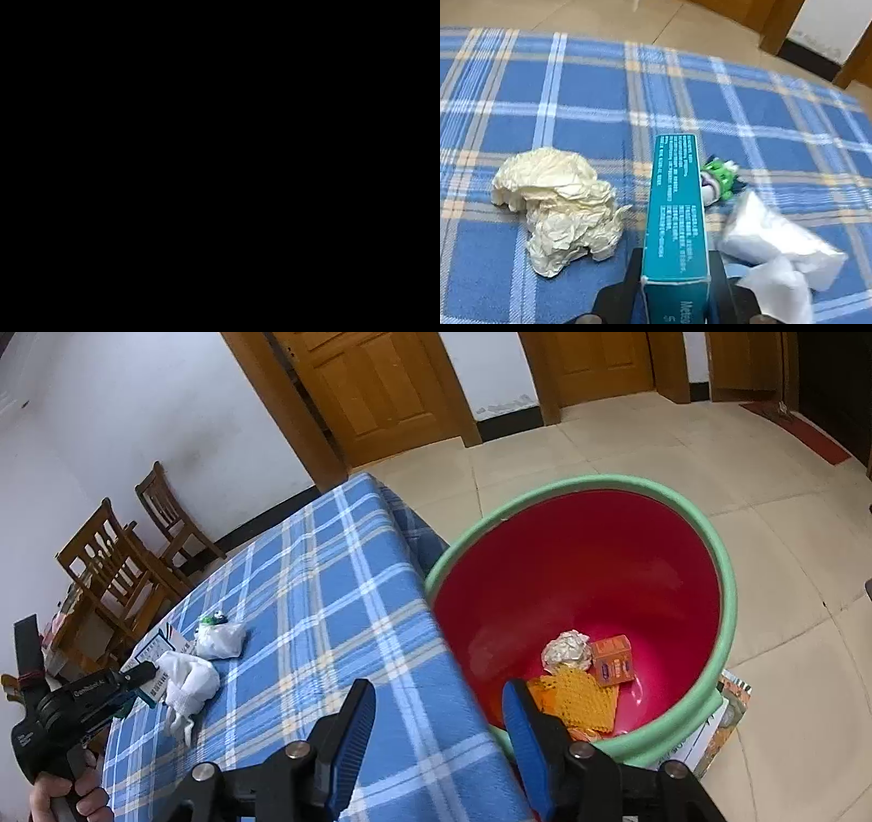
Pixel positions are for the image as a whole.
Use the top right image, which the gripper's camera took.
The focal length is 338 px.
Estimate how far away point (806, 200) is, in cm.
23.8
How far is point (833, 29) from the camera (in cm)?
149.2
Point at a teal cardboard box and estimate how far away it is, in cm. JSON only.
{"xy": [677, 233], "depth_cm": 10.7}
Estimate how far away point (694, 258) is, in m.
0.10
